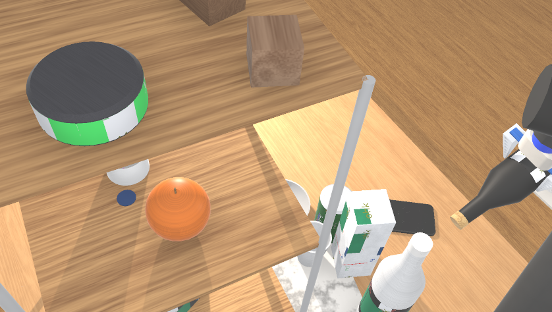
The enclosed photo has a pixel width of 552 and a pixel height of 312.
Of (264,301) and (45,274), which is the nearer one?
(45,274)

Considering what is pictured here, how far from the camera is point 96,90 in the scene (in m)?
0.383

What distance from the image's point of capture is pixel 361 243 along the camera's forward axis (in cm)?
89.3

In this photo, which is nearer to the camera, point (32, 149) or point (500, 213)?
point (32, 149)

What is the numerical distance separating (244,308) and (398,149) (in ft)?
1.691

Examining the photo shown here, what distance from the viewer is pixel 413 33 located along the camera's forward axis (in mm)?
2727

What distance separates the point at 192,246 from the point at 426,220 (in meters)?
0.582

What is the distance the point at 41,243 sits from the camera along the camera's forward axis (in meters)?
0.672

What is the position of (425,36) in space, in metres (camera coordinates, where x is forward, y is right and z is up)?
(2.721, 0.775, 0.621)

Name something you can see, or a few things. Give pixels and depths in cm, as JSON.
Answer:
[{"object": "block", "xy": [274, 51], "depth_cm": 41.4}, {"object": "bottle", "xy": [502, 187], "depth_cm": 93.3}, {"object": "box", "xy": [362, 232], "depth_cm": 86.2}, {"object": "coin", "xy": [126, 197], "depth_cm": 71.8}]

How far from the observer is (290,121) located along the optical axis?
4.055 feet

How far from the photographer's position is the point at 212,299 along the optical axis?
37.49 inches

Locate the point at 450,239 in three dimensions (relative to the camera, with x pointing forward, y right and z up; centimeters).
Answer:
(107.0, 35.6, -17.0)

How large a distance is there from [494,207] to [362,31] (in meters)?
1.914

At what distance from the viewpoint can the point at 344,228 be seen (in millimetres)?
921

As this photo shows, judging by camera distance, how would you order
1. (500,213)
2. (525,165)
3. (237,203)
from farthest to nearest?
(500,213) > (525,165) > (237,203)

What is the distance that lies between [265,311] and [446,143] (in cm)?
158.3

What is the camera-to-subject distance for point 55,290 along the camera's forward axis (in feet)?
2.085
